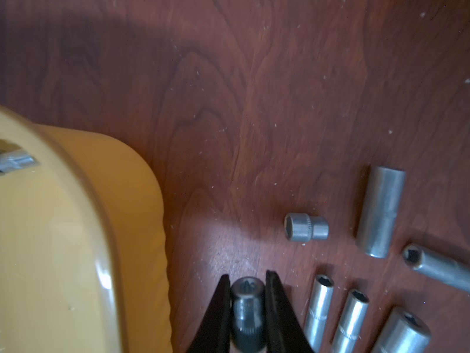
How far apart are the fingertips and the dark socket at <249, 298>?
About 2 centimeters.
